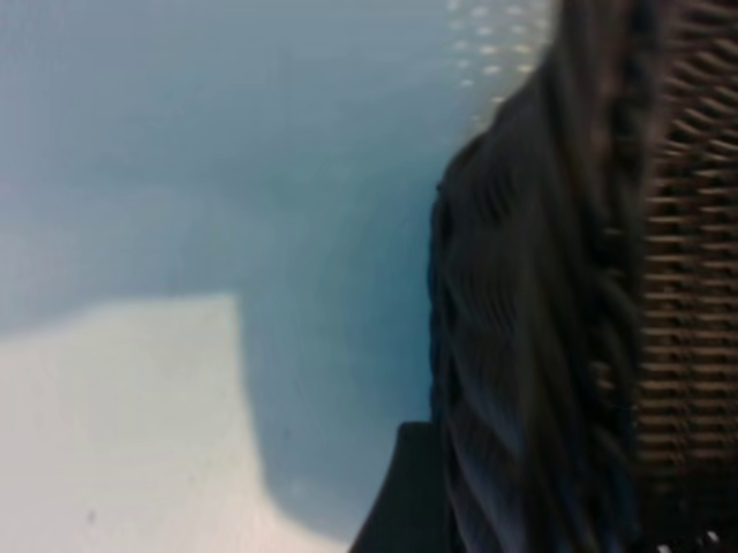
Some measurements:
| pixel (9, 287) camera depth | 6.1 inches |
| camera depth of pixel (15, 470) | 6.4 inches |
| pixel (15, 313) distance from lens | 6.2 inches |
